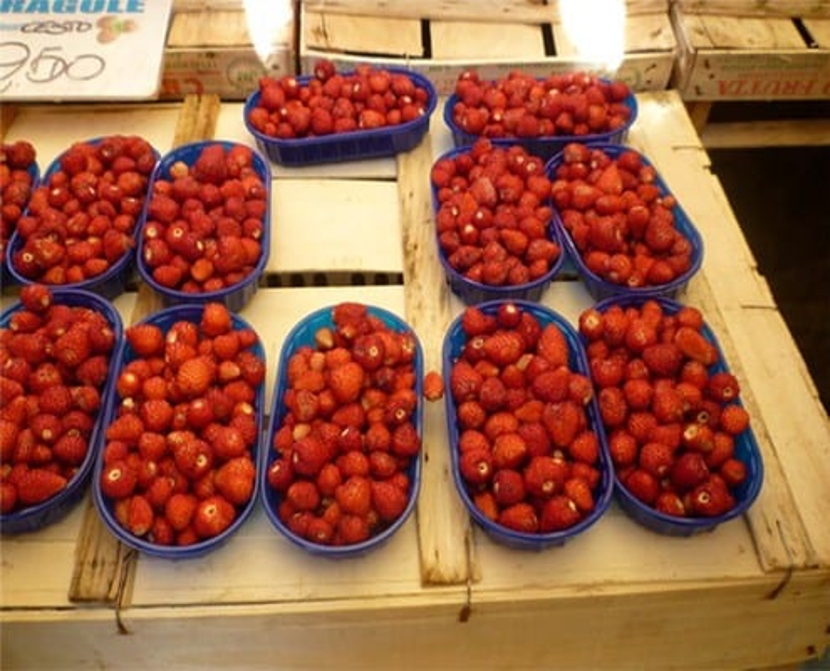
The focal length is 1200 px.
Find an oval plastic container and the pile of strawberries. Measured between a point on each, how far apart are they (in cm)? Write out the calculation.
Oval plastic container: pixel (109, 415), depth ~ 77.3 cm
Pile of strawberries: pixel (346, 430), depth ~ 75.0 cm
Gap across the image ~ 15.4 cm
Depth gap = 77.3 - 75.0 = 2.3 cm
Straight-line distance = sqrt(gap across the image**2 + depth gap**2) = sqrt(15.4**2 + 2.3**2) = 15.6 cm
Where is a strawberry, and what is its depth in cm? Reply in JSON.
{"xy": [39, 485], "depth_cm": 73.7}
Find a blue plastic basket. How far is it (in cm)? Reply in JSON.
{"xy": [280, 413], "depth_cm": 78.5}
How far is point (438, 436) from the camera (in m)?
0.80
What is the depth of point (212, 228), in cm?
87.2
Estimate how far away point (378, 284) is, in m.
0.93
